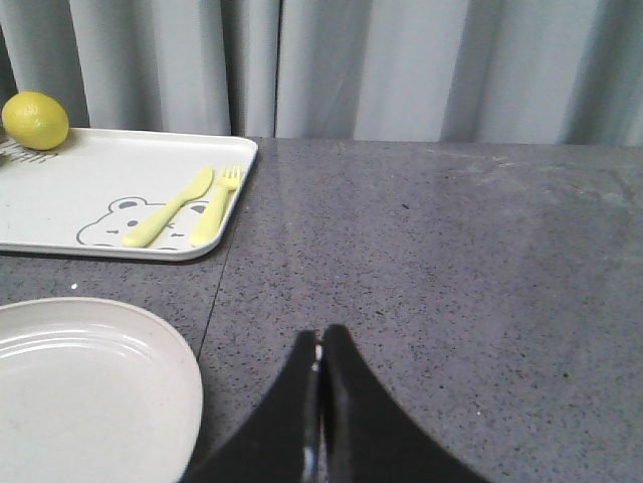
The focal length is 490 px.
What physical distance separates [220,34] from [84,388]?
0.467 m

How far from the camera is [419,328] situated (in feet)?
1.167

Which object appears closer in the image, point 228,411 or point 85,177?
point 228,411

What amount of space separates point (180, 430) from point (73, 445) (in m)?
0.057

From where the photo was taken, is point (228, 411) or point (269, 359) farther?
point (269, 359)

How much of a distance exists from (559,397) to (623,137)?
1.734 ft

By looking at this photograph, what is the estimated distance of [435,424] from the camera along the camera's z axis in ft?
0.943

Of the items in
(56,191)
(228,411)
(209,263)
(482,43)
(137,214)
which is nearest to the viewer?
(228,411)

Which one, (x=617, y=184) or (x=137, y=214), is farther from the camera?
(x=617, y=184)

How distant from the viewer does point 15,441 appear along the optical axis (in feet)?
0.876

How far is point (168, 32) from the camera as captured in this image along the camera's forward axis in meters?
0.618

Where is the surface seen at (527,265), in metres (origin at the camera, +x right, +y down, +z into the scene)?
(0.181, 0.030, 0.429)

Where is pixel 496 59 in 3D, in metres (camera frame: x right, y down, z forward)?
(0.235, -0.224, 0.657)

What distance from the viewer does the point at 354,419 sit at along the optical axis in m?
0.076

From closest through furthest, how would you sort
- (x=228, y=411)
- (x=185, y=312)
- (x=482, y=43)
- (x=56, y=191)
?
(x=228, y=411)
(x=185, y=312)
(x=56, y=191)
(x=482, y=43)

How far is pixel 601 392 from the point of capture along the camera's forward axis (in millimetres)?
311

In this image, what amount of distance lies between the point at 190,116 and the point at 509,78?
0.430 meters

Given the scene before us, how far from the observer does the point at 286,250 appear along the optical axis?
43.6cm

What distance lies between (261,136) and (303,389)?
24.39 inches

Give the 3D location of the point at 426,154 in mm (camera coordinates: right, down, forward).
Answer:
(139, -97, 637)

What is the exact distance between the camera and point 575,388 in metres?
0.313

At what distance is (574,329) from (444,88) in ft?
1.261

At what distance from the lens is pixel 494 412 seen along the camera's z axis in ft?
0.970
